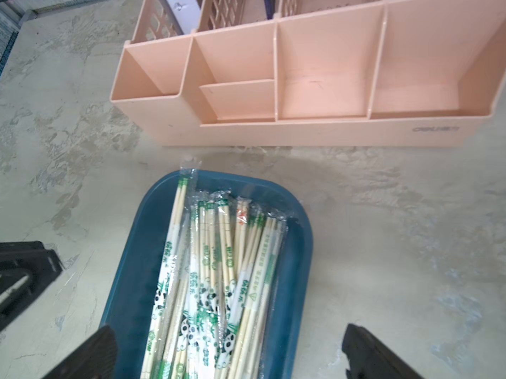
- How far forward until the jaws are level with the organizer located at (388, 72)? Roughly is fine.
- Approximately 20 cm
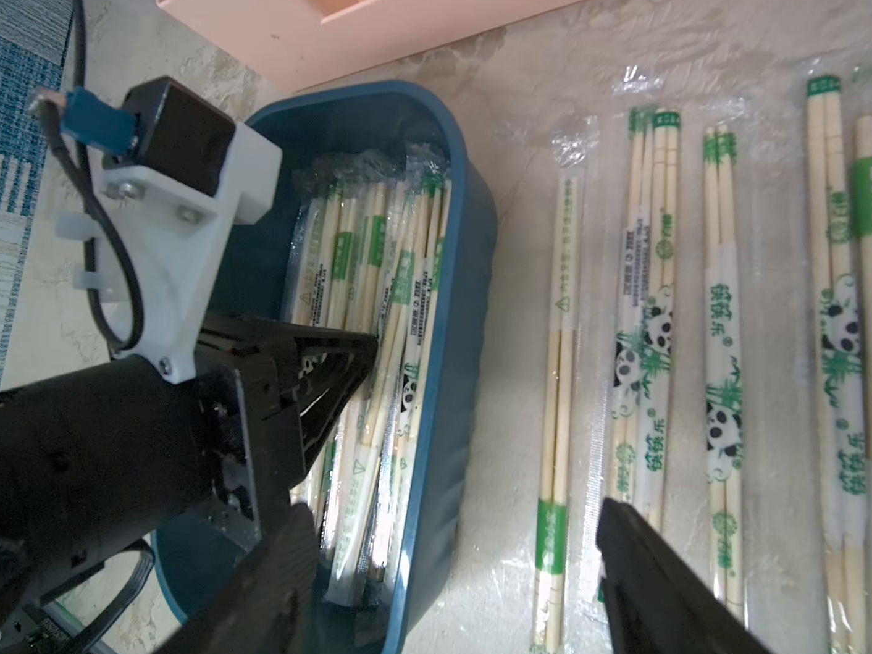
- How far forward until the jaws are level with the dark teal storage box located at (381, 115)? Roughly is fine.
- Approximately 15 cm
